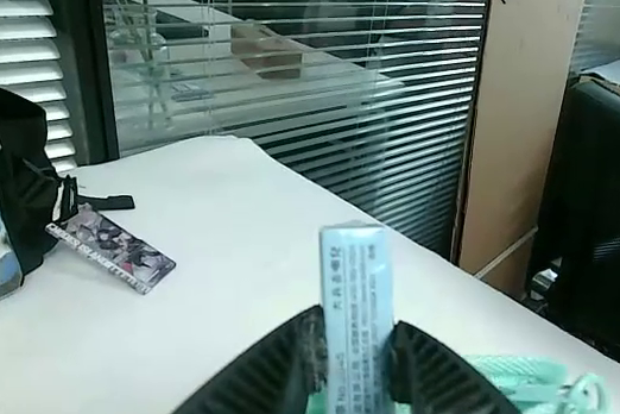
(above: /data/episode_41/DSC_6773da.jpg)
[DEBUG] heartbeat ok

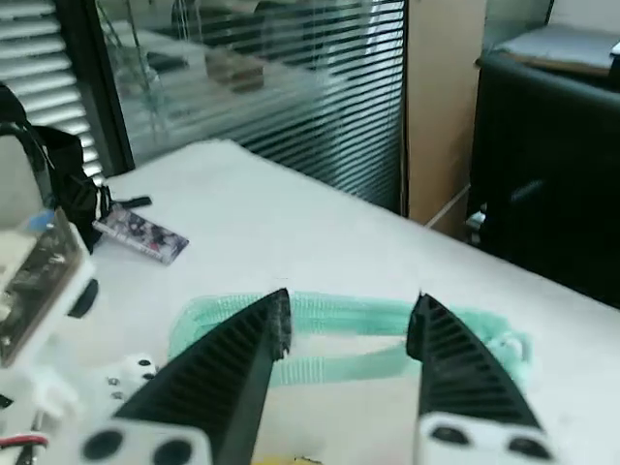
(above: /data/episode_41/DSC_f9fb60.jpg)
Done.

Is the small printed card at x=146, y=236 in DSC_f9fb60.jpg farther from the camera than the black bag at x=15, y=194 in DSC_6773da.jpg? Yes.
